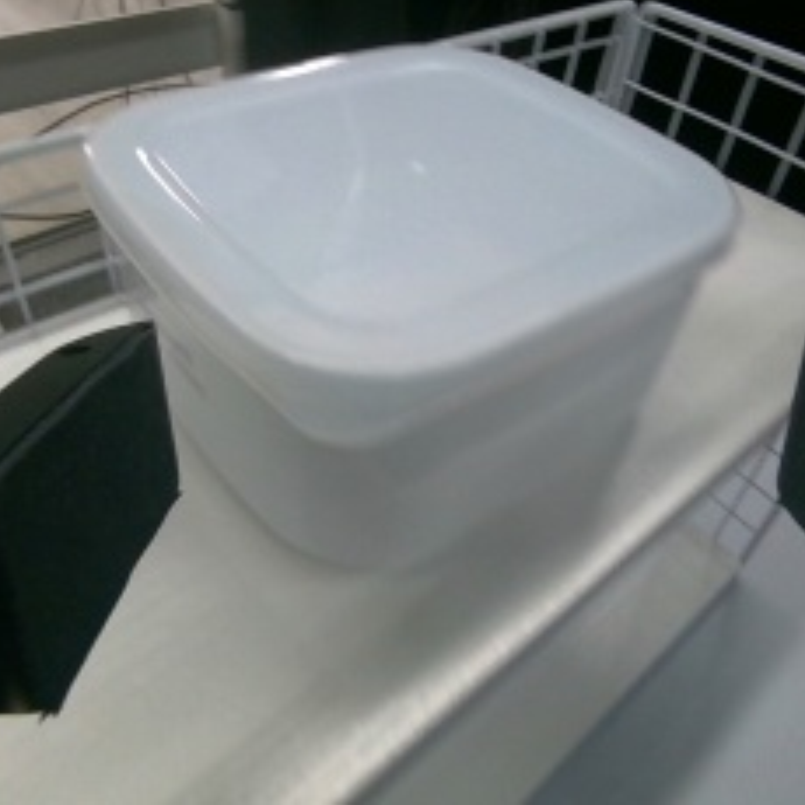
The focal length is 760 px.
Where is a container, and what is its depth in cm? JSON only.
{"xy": [418, 239], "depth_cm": 15.3}
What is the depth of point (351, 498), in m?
0.15
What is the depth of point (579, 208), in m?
0.17
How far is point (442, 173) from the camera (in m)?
0.17
